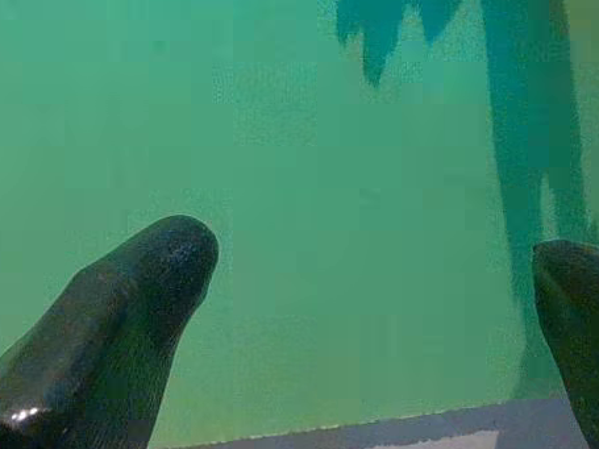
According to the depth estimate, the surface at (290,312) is 24.2 cm from the camera.
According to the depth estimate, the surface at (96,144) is 20.7 cm from the camera.
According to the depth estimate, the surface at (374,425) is 28.5 cm from the camera.
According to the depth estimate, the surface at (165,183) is 21.9 cm from the camera.
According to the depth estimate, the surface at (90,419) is 6.4 cm from the camera.
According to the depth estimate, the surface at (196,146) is 21.7 cm from the camera.
